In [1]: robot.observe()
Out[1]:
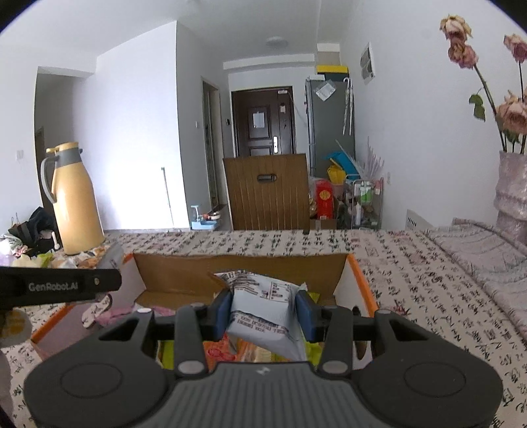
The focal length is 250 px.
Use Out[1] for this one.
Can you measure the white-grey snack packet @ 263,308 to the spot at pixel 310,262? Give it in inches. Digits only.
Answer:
8.0
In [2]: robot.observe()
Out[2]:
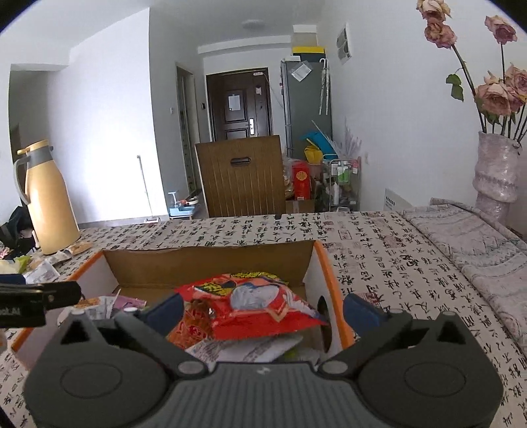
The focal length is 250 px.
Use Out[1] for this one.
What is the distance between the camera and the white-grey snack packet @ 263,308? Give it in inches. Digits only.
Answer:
4.6
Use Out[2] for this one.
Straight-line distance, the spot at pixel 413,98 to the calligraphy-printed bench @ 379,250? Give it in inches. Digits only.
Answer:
37.4
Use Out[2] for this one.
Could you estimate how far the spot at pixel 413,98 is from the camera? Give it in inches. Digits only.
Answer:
33.6
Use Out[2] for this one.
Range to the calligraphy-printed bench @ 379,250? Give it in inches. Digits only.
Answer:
15.8
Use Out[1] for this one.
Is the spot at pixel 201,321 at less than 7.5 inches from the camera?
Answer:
yes
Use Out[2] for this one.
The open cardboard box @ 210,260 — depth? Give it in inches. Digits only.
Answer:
12.7
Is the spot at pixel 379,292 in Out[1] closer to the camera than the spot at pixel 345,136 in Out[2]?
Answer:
yes
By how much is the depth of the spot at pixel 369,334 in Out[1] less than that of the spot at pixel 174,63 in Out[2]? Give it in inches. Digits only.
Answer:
99.2
